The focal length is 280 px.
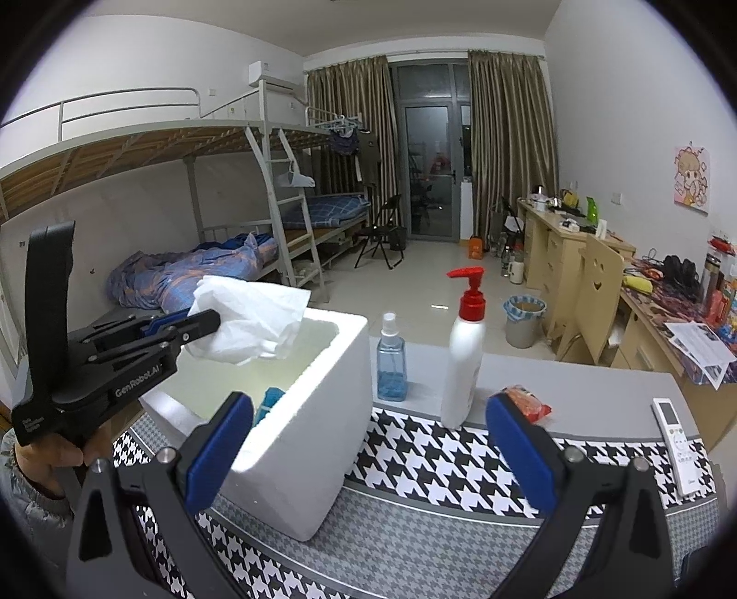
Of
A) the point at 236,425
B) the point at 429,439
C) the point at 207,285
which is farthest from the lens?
the point at 429,439

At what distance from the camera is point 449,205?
357.2cm

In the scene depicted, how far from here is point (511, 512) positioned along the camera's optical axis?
212 millimetres

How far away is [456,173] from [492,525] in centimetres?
389.5

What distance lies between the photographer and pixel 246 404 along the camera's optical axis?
0.102m

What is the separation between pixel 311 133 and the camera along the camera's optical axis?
2242 mm

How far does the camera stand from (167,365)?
0.132m

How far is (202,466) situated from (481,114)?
391.1 centimetres

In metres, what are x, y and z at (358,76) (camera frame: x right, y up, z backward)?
(-0.144, 3.256, -2.844)

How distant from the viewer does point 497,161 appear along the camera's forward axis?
2878 mm

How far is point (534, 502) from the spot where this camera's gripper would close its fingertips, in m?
0.087

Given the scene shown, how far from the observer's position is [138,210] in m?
1.590

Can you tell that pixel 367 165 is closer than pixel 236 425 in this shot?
No

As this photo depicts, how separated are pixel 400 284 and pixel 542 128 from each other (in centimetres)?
273.9

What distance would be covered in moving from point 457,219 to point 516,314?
2438mm

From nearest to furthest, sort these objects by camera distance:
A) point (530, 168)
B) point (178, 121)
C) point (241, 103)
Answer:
point (178, 121) < point (241, 103) < point (530, 168)

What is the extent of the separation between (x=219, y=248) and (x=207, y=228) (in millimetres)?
464

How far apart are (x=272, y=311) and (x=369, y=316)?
1.936m

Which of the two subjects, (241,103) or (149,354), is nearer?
(149,354)

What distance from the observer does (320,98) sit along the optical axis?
10.490 feet

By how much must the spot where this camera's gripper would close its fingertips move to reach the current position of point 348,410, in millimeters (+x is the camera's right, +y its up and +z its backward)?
(-20, -52, -119)

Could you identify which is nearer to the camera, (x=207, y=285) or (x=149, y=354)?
(x=149, y=354)

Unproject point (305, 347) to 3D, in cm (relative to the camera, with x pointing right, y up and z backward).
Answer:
(-6.7, -3.5, -29.0)

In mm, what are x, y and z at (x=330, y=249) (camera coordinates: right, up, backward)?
(-451, 750, -3230)

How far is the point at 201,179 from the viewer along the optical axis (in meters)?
2.135

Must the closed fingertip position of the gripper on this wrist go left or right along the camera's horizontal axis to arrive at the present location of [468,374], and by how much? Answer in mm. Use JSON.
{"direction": "right", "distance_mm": 106}

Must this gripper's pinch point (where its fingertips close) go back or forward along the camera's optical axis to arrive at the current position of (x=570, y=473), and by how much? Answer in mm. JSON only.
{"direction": "back", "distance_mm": 74}
